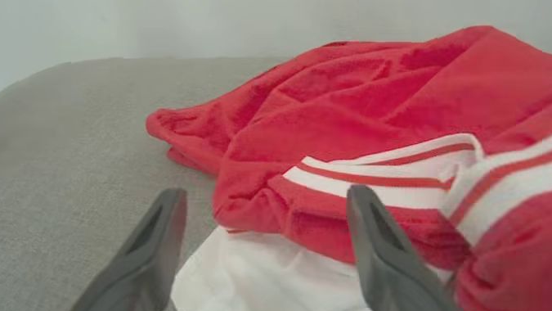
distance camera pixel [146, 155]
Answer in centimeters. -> 30.2
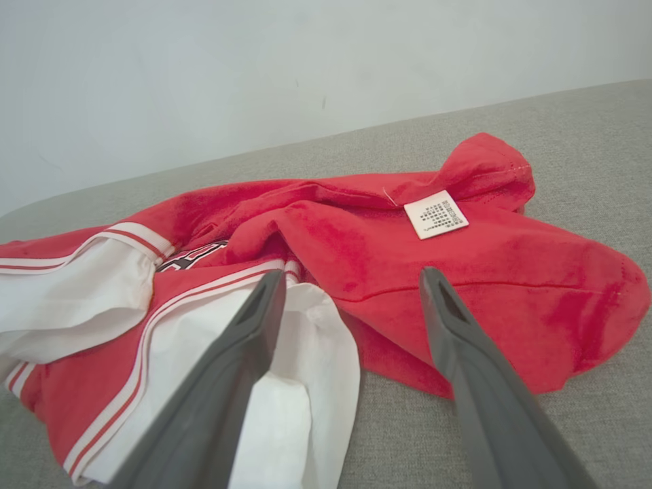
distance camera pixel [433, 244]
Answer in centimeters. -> 16.4
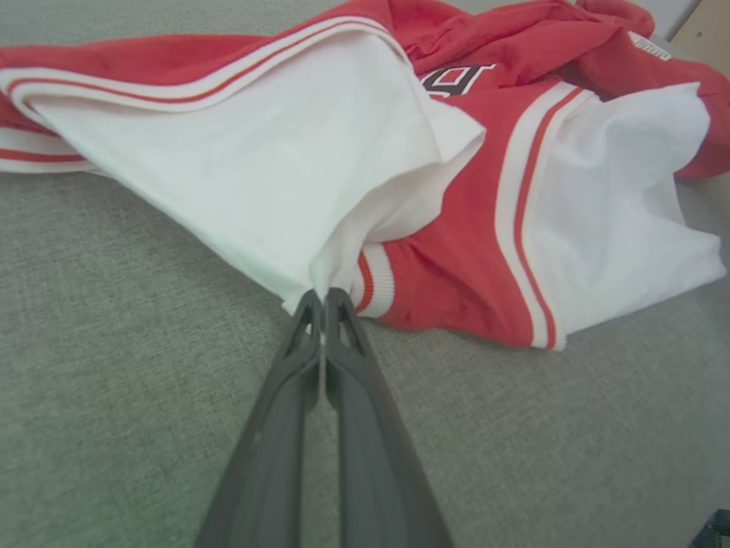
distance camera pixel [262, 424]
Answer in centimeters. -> 6.3
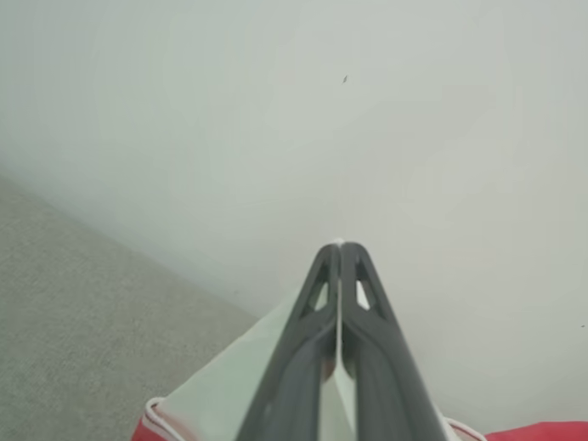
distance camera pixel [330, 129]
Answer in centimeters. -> 52.0
